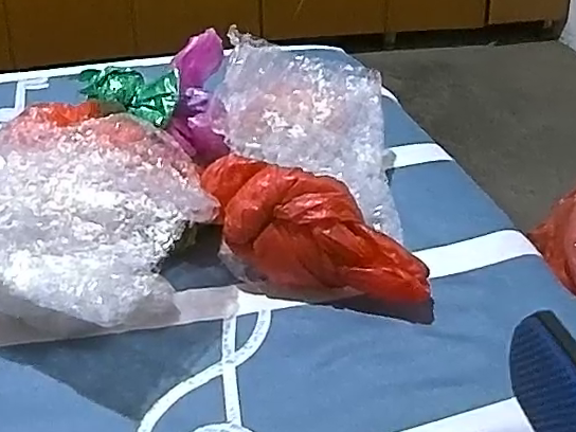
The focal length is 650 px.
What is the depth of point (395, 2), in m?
2.023
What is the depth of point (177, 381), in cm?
31.3
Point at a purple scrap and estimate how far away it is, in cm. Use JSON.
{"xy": [197, 66], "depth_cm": 47.3}
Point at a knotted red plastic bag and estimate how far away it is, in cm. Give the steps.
Pixel: (311, 235)
Opposite edges: (220, 215), (418, 258)
Span in the image = sqrt((418 - 220)^2 + (258 - 215)^2) = 203 px
Actual span: about 11.4 cm
Depth = focal length * actual span / span in the image = 650 * 11.4 / 203 = 36.5 cm
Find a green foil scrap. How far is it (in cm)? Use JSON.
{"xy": [133, 92], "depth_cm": 45.0}
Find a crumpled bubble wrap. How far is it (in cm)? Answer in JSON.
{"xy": [48, 215], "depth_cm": 32.8}
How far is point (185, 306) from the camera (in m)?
0.364
